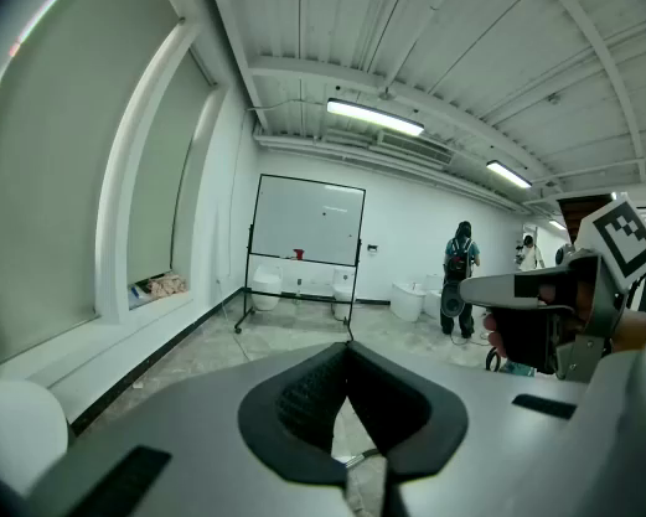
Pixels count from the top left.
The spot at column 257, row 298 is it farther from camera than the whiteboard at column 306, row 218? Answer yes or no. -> Yes
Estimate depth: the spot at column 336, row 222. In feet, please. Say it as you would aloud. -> Seven feet
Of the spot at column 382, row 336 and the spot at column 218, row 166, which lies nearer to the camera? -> The spot at column 218, row 166
